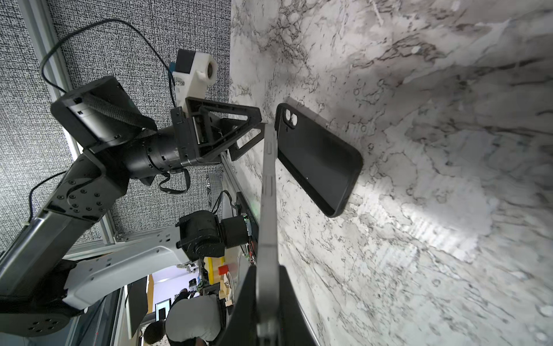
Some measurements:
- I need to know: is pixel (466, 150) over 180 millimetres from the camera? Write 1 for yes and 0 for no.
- 0
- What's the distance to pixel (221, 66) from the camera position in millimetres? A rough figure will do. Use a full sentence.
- In this image, the depth of pixel (221, 66) is roughly 574 millimetres.
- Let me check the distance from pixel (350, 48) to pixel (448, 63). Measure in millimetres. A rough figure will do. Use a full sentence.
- The distance from pixel (350, 48) to pixel (448, 63) is 79 millimetres.
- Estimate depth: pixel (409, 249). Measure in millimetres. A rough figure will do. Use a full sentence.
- From where the picture was taken, pixel (409, 249) is about 139 millimetres away.
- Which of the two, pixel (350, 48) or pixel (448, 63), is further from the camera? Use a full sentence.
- In terms of distance to the camera, between pixel (350, 48) and pixel (448, 63) the larger belongs to pixel (350, 48).
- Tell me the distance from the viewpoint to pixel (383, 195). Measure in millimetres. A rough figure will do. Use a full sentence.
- Pixel (383, 195) has a depth from the camera of 153 millimetres.
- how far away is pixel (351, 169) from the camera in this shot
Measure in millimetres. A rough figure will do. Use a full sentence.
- The depth of pixel (351, 169) is 174 millimetres.
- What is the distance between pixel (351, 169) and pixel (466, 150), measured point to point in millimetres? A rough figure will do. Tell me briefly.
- Straight-line distance, pixel (351, 169) to pixel (466, 150): 77 millimetres.
